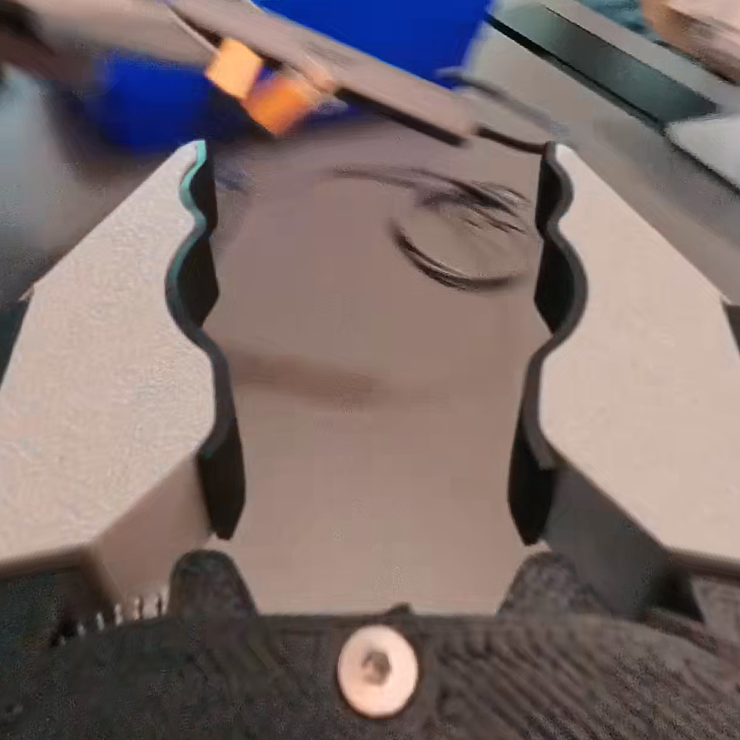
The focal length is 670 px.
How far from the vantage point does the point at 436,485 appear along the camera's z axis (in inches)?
11.22

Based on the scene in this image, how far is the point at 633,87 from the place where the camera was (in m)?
0.577

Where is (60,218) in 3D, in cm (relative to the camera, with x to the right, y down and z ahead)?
(-16.3, -8.2, 34.6)

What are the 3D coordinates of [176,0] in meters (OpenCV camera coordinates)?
(-0.068, -0.130, 0.213)

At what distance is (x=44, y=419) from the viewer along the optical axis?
7.7cm

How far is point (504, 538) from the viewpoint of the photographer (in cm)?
27.6

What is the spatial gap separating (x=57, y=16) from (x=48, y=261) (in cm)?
15.1

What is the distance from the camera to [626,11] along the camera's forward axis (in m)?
2.877

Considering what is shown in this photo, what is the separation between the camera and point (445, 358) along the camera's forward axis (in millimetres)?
329

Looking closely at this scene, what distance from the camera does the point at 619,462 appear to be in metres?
0.073

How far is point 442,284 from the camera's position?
36.2 centimetres

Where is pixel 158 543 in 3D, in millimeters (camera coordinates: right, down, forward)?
(-21, 16, 74)

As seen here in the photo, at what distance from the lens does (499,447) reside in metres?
0.302
